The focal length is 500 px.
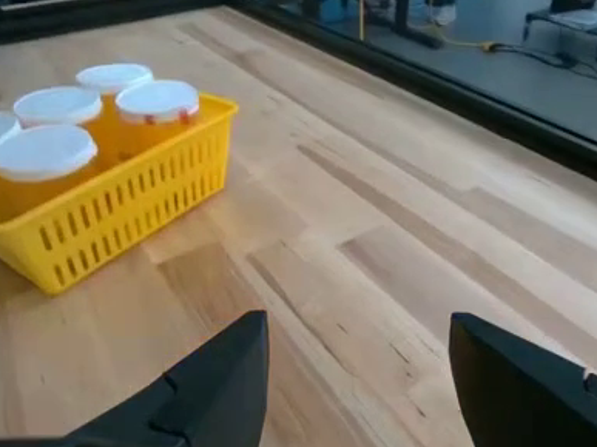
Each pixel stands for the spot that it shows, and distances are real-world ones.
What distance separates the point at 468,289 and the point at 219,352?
0.647ft

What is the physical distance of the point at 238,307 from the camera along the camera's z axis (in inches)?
9.82

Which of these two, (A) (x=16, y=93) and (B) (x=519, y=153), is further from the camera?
(A) (x=16, y=93)

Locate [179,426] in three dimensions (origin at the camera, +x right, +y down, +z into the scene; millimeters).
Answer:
(-14, 25, 60)

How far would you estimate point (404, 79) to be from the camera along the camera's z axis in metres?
0.466

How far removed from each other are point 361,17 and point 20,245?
3.181 metres

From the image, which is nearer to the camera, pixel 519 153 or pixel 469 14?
pixel 519 153

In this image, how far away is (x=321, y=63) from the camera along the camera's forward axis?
52.2 centimetres

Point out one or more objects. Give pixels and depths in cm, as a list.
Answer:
- basket [102,182]: 24.2 cm

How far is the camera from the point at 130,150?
295 millimetres

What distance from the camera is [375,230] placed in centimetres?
29.6

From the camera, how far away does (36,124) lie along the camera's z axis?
26.8cm

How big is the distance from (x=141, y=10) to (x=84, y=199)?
0.513 m

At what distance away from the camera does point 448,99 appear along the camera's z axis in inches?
16.91

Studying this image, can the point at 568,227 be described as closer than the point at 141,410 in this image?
No

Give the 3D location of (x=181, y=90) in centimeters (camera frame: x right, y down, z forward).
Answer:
(-6.7, -7.7, 29.6)

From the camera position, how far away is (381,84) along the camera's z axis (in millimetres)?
475

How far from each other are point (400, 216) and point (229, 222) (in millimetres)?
104
